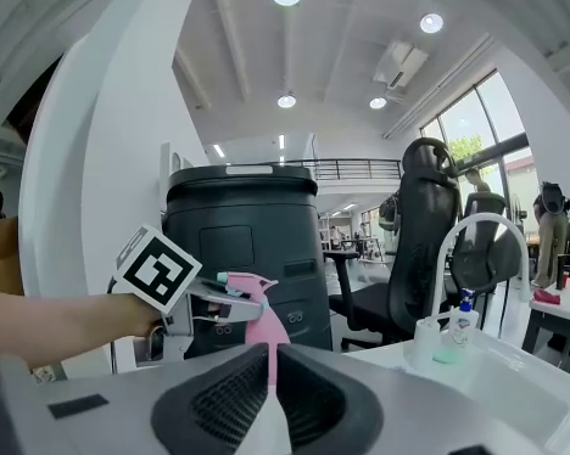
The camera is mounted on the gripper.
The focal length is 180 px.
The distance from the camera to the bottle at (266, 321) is twenty-four centimetres.
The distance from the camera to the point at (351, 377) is six centimetres.
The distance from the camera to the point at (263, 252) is fifty-four centimetres.
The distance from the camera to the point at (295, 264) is fifty-eight centimetres.
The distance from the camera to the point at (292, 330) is fifty-five centimetres.
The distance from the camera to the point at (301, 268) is fifty-eight centimetres.
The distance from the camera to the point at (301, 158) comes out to five hundred eighty-six centimetres.
